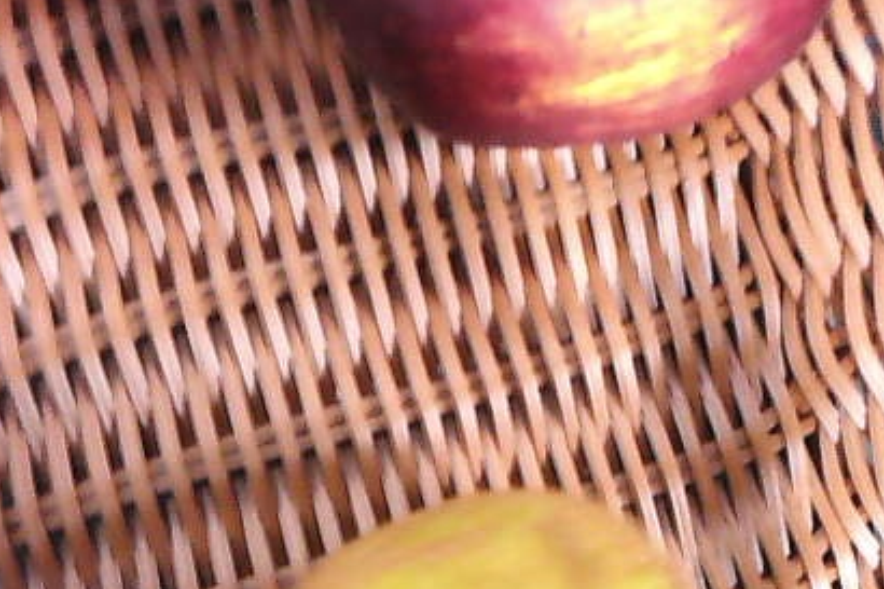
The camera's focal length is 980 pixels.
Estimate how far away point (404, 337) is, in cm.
15.0
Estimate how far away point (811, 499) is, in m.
0.16
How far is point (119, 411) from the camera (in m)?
0.14
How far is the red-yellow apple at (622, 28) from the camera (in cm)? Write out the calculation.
Physical span ≈ 5.6 cm
Opposite edges: (339, 28), (813, 28)
Span in the image = 813 - 339 = 474 px
Distance from the camera = focal length * physical span / span in the image = 980 * 5.6 / 474 = 11.6 cm
